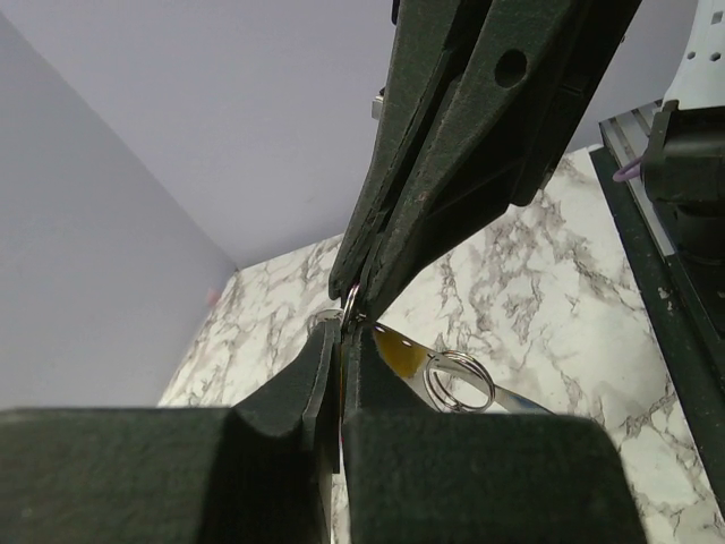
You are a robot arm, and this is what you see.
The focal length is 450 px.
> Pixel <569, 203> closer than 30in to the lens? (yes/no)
Yes.
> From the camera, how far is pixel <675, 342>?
It's about 37.4cm away.
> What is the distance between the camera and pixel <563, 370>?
Close to 40.6cm.
